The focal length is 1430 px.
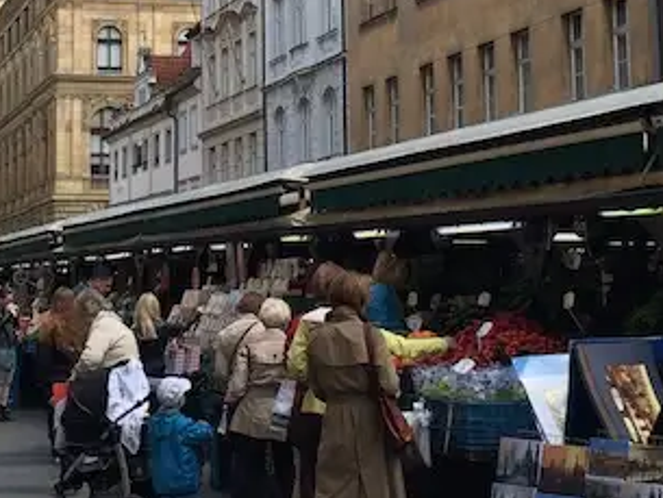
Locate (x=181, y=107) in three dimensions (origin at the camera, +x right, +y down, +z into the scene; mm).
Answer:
(-5989, -5654, 56882)

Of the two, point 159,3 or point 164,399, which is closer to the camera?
point 164,399

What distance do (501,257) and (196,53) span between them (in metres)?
41.5

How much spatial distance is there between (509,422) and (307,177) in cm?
573

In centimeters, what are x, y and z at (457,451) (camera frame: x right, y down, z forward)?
(77, 124, 891)

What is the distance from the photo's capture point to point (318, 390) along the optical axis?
861 cm

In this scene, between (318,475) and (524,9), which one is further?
(524,9)

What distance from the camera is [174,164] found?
57135mm

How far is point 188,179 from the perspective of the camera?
55.0 metres

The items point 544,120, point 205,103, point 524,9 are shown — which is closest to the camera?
point 544,120

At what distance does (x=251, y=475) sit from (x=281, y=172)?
5.09 metres

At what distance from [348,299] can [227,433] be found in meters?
2.64

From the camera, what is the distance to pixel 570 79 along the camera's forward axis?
85.0 ft

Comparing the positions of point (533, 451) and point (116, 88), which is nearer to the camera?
point (533, 451)

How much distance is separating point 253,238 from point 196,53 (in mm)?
39098

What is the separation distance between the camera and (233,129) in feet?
157

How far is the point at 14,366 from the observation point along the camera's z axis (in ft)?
69.7

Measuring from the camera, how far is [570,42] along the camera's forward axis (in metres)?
26.1

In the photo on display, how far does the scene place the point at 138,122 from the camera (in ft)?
208

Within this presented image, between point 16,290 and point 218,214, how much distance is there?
52.6 ft

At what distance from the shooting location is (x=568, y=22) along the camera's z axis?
2613cm

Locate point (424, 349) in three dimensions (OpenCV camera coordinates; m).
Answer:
(0.64, 0.69, 10.01)

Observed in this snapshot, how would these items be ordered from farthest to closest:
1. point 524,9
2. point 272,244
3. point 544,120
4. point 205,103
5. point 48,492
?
point 205,103, point 524,9, point 272,244, point 48,492, point 544,120
